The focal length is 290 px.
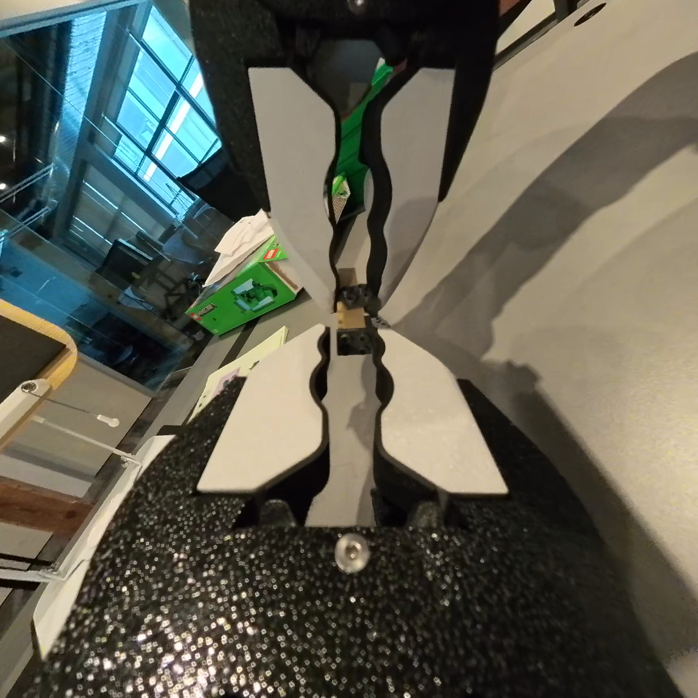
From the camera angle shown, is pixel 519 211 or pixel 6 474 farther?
pixel 6 474

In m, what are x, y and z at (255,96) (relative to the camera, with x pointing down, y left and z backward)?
(-0.080, 0.030, -0.092)

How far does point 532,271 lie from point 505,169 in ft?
0.57

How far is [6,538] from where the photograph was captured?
2.46m

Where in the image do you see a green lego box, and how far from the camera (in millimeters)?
[245,298], 481 millimeters

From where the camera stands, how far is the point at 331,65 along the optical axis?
108mm

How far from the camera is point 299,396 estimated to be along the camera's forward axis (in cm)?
8.7

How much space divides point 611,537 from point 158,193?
239.91 inches

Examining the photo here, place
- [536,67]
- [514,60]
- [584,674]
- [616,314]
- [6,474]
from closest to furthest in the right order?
1. [584,674]
2. [616,314]
3. [536,67]
4. [514,60]
5. [6,474]

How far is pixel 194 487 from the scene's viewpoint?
63mm

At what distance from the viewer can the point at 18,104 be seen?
316.2 centimetres

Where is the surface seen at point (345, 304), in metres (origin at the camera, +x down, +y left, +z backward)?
(-0.021, 0.002, -0.136)

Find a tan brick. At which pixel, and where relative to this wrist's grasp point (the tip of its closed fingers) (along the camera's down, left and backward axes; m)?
[351,319], offset (-0.004, -0.001, 0.012)

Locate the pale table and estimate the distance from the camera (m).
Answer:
[585,377], 0.144 m

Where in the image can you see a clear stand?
(75,434)

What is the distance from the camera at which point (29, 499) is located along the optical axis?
1.70 m

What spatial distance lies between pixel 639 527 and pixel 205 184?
153.6 cm

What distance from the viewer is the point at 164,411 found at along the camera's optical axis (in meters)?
0.53

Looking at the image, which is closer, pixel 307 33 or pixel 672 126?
pixel 307 33

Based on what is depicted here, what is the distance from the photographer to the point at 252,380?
0.09 m

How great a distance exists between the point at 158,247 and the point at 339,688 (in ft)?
18.01
